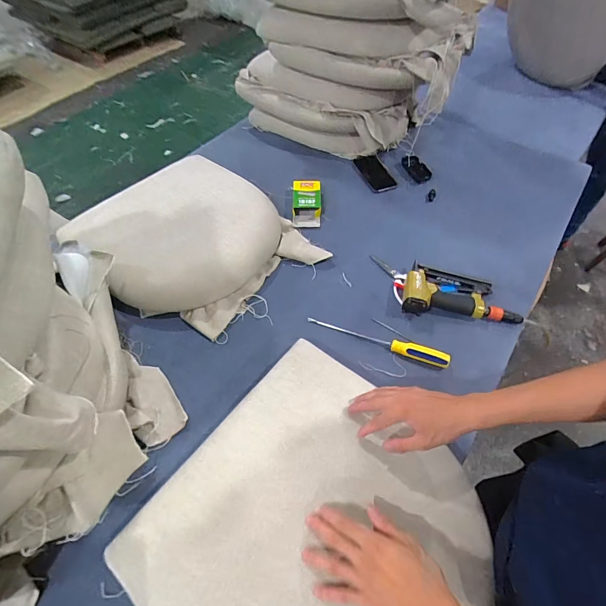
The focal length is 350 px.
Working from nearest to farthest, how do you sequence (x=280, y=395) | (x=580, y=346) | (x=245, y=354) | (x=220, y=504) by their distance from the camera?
(x=220, y=504) < (x=280, y=395) < (x=245, y=354) < (x=580, y=346)

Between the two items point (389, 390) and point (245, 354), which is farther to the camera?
point (245, 354)

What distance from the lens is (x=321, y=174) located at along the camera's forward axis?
1065mm

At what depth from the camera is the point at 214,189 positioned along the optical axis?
35.58 inches

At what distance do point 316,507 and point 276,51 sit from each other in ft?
3.743

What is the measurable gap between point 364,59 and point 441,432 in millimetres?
888

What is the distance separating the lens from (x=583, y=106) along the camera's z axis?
1.379 metres

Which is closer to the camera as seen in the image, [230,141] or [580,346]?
[230,141]

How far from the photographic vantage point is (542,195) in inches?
41.34

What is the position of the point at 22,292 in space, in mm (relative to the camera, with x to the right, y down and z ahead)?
(-324, -12, 402)

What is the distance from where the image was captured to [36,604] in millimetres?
496

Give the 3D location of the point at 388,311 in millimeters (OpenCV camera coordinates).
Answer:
(192, 20, 783)

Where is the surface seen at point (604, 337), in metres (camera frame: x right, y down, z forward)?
(1.327, 0.151, 1.535)

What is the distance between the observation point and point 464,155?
1.112m

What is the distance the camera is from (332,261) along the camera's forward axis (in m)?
0.851

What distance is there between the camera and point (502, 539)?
40.9 centimetres

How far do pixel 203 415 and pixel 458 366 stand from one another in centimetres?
50.6

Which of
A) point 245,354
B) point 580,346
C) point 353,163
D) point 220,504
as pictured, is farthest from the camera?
point 580,346

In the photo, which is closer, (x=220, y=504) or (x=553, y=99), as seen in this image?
(x=220, y=504)

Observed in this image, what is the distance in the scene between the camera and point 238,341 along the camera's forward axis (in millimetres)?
734

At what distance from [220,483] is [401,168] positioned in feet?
3.122

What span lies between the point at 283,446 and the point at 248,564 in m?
0.154

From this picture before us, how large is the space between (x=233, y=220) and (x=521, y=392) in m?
0.665
